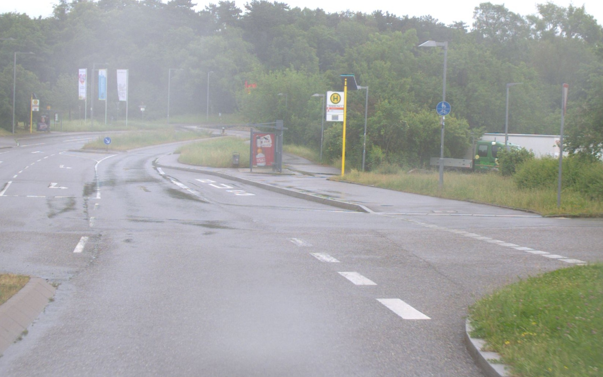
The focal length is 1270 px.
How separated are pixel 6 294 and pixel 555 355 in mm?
5842

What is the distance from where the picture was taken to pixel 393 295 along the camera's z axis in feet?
44.2

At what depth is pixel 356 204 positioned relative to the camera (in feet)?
108

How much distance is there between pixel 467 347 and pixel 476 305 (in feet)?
9.03

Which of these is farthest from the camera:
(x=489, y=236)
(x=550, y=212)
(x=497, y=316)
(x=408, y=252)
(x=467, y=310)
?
(x=550, y=212)

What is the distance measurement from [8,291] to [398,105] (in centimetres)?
5578

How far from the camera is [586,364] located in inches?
312

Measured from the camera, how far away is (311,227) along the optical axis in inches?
969

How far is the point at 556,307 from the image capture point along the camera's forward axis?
10605 mm

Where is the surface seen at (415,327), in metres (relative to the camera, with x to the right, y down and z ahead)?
(0.99, 1.20, 11.05)

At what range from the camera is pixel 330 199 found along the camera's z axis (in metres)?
36.1

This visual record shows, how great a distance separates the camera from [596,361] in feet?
26.0

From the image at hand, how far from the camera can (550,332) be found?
9306 millimetres

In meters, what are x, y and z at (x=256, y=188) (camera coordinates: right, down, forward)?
(-1.57, 0.00, 44.38)

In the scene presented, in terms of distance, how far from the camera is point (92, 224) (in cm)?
2486

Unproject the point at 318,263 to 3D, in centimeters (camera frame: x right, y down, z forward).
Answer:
(23, 103, 1748)

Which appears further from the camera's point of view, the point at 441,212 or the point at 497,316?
the point at 441,212

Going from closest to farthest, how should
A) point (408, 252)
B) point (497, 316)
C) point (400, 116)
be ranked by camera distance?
point (497, 316) < point (408, 252) < point (400, 116)

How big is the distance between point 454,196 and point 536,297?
82.8 feet

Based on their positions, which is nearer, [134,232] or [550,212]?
[134,232]

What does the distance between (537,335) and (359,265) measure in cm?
784

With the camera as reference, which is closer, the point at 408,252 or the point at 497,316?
the point at 497,316

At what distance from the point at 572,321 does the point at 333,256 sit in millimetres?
8909
